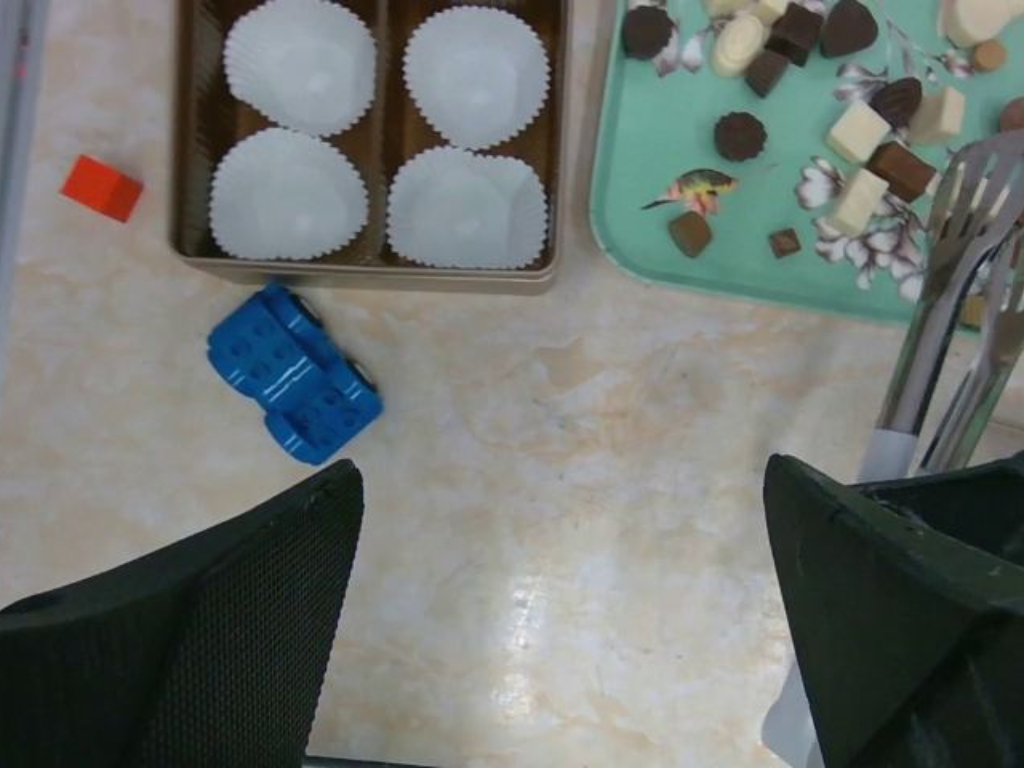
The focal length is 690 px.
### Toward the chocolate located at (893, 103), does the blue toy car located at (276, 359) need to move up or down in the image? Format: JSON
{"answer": "up"}

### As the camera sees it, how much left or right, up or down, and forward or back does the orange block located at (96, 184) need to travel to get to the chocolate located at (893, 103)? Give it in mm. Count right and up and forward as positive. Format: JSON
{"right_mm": 447, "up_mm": 55, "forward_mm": 27}

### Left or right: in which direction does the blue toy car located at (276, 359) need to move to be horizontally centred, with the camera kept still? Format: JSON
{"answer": "right"}

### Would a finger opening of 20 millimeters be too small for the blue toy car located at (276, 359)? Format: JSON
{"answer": true}

